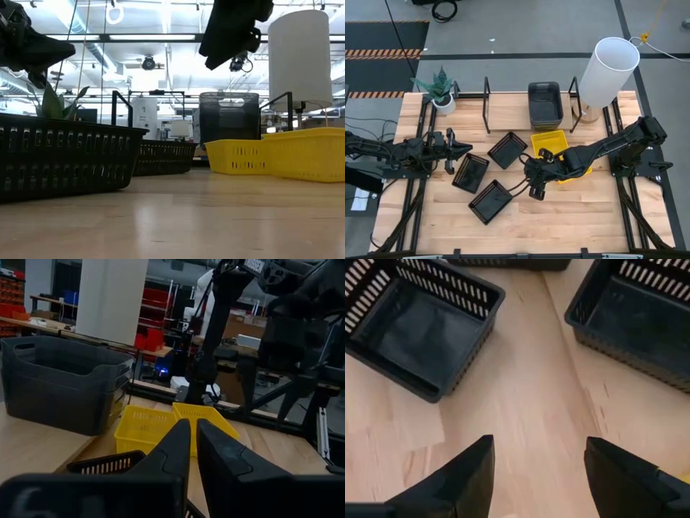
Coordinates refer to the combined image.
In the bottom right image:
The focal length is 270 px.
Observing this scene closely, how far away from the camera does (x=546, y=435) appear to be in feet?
0.823

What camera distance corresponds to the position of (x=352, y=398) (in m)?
0.270

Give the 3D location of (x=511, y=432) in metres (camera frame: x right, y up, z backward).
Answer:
(-0.006, -0.041, -0.253)

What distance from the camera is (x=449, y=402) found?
0.264 metres

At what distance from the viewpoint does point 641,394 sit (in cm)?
25.6

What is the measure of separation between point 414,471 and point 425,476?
11mm

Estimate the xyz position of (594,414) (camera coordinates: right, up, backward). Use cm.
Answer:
(7.1, -2.4, -25.4)

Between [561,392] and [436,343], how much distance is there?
135 mm

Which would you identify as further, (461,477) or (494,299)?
(494,299)

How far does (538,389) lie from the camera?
10.34 inches

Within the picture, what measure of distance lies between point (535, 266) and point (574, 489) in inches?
8.82

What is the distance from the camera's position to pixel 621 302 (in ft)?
0.917

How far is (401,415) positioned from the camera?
262 mm

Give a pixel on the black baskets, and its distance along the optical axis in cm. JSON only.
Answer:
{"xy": [401, 316], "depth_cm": 29.1}

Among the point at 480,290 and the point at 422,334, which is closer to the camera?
the point at 480,290

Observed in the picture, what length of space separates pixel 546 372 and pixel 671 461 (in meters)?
0.138

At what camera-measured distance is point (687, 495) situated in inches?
2.34

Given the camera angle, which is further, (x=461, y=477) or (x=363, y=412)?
(x=363, y=412)
